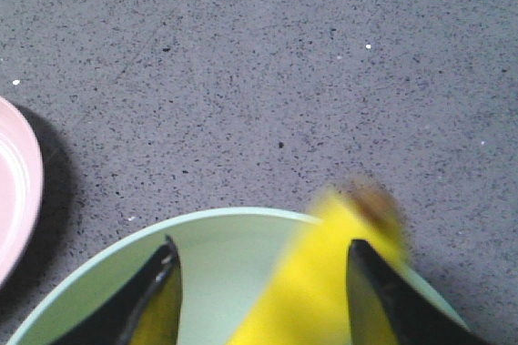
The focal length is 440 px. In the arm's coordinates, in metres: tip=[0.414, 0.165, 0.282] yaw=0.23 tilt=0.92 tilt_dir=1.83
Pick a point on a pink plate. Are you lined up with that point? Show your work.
Pink plate: pixel (3, 160)
Spot straight below the gripper: (267, 320)
Error right in the image ≈ -0.177 m
Error up in the image ≈ 0.127 m
Image right, in the arm's axes = (cos(yaw), sin(yaw)) = (cos(0.23), sin(0.23)) = (0.974, 0.228)
Image up, in the arm's axes = (-sin(yaw), cos(yaw)) = (-0.228, 0.974)
Move = error right * image right + error up * image up = -0.177 * (0.974, 0.228) + 0.127 * (-0.228, 0.974) = (-0.201, 0.083) m
Target = tip + move = (0.414, 0.165) + (-0.201, 0.083) = (0.213, 0.248) m
Distance to move = sqrt((-0.201)^2 + 0.083^2) = 0.217 m
Lined up (within 0.02 m)? 0.217 >= 0.02, so no
